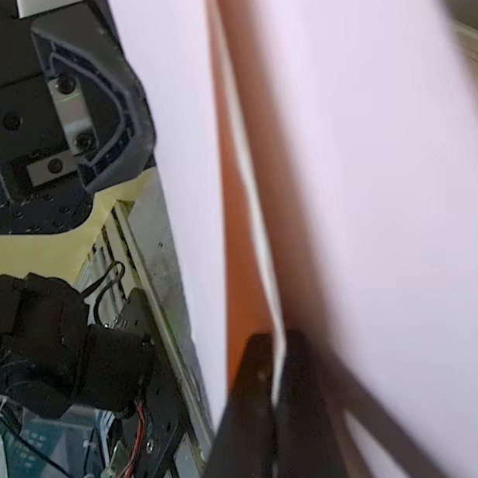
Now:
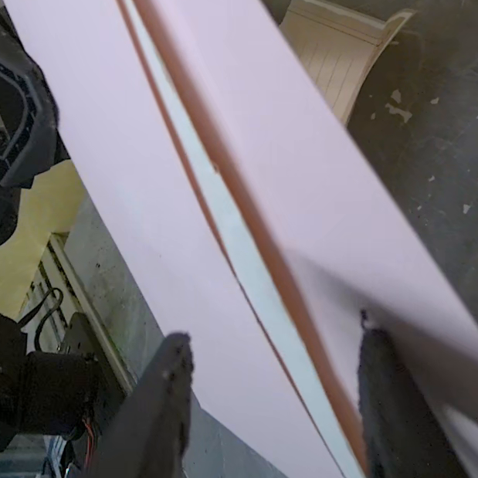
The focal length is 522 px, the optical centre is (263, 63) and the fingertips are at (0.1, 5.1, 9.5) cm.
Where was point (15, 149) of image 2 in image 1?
[105, 159]
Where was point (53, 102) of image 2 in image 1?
[152, 126]
